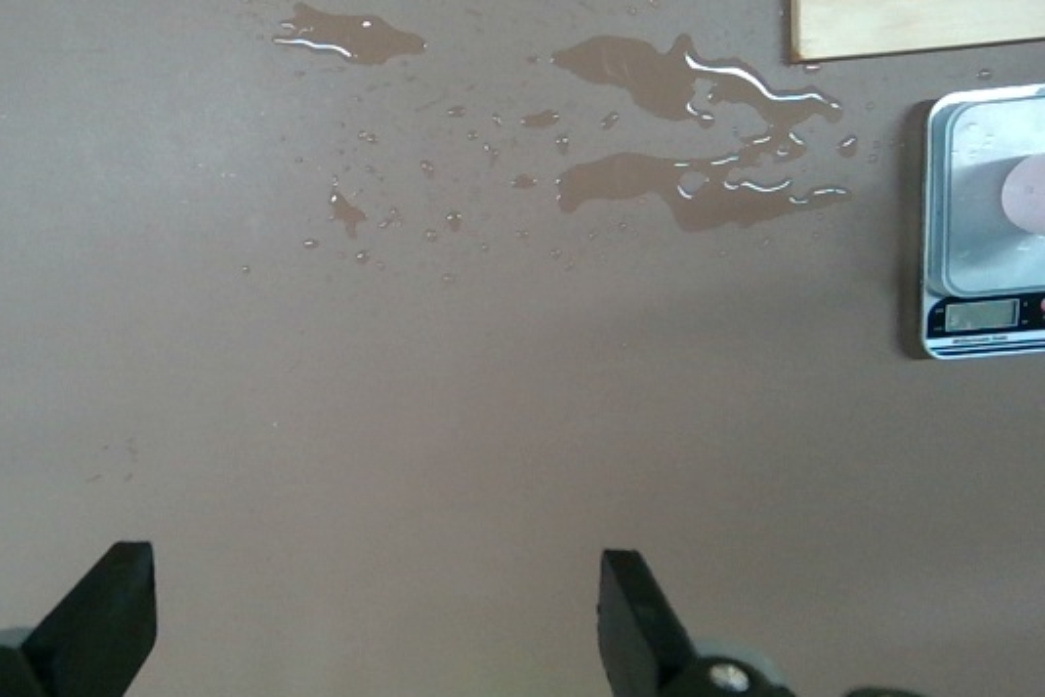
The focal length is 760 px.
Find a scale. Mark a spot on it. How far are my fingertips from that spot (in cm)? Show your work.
Where the fingertips would meet: at (378, 591), depth ≈ 16.4 cm
Scale: at (987, 131), depth ≈ 53.8 cm
Forward = object depth - fingertip depth = 53.8 - 16.4 = 37.4 cm
Right of the fingertips ≈ 41.3 cm
Down from the fingertips ≈ -18.7 cm
Distance = sqrt(forward^2 + right^2 + down^2) = sqrt(37.4^2 + 41.3^2 + (-18.7)^2) = 58.8 cm
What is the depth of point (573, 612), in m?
0.664
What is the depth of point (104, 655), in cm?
12.9
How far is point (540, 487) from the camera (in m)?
0.643
